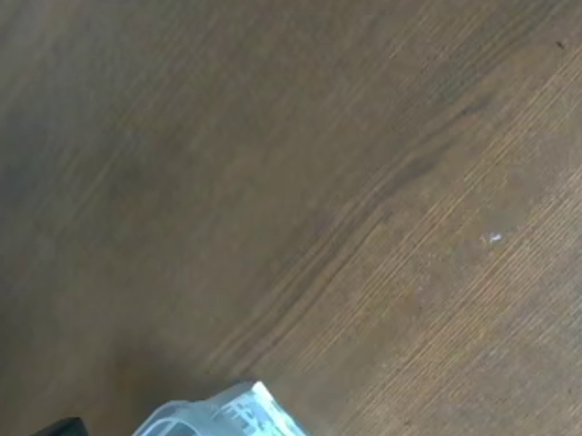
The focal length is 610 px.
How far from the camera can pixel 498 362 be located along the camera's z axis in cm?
36.6

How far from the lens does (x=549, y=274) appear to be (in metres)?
0.35

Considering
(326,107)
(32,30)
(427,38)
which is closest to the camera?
(427,38)

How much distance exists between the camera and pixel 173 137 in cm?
44.6

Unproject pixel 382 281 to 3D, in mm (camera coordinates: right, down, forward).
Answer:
(61, 42, 392)

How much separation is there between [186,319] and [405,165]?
0.621 feet

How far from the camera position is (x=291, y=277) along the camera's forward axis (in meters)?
0.41

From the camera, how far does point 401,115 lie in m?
0.39

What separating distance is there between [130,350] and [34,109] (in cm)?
19.4

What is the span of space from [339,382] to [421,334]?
0.215ft

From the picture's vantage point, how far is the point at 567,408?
351mm

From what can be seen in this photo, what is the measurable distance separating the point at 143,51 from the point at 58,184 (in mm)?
118

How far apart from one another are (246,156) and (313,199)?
57mm

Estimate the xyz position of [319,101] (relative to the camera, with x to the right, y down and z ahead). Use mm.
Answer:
(20, -77, 406)

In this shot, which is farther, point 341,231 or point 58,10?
point 58,10

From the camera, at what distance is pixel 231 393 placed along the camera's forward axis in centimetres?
41.4

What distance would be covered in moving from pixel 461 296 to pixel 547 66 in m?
0.15

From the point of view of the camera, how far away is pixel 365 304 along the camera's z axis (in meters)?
0.40

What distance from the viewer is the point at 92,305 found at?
471 millimetres

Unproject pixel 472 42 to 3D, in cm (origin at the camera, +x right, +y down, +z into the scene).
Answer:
(11.4, -11.0, 37.0)

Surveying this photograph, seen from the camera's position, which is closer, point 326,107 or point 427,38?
point 427,38

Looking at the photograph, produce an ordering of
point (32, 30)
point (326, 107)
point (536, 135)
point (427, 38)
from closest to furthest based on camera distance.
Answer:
point (536, 135) < point (427, 38) < point (326, 107) < point (32, 30)

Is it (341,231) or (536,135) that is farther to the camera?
(341,231)
